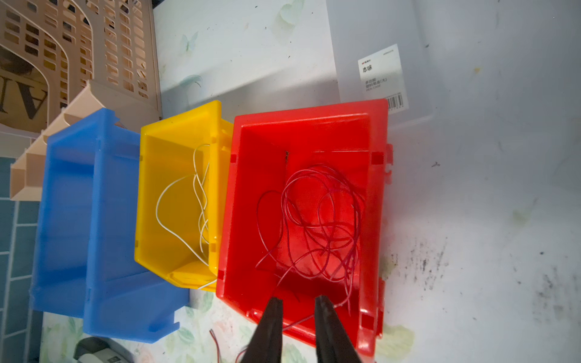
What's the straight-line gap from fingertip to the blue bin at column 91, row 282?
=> About 21.6 cm.
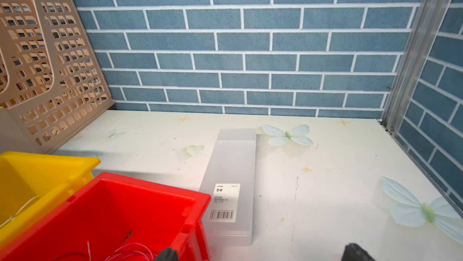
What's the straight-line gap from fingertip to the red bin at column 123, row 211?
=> About 17.9 cm.
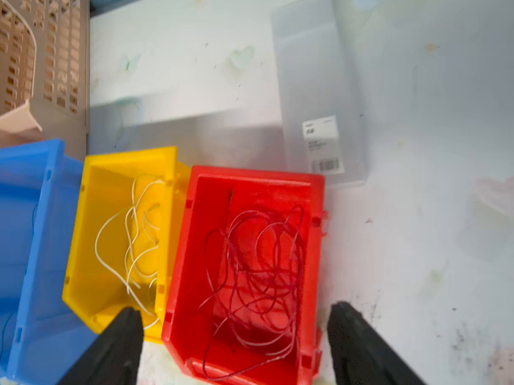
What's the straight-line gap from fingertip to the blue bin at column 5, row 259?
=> About 40.0 cm.
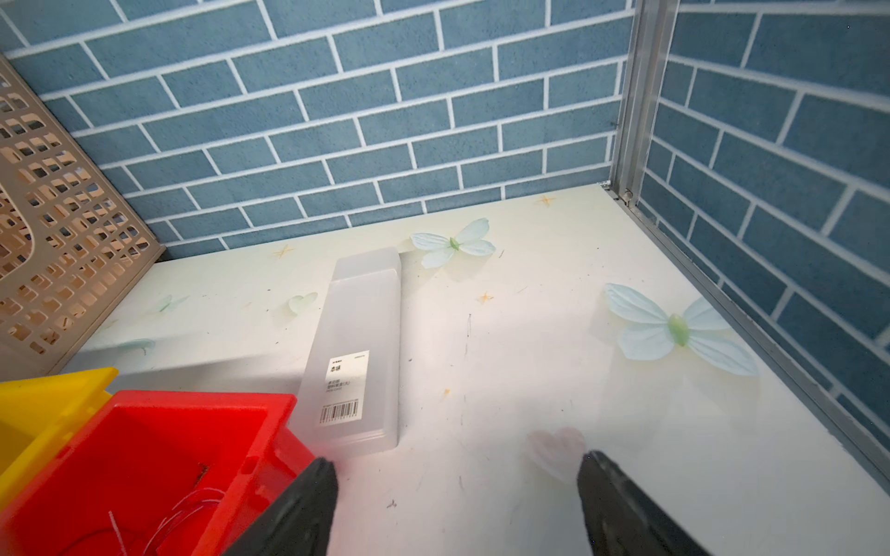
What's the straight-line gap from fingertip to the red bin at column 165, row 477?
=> About 21.5 cm.
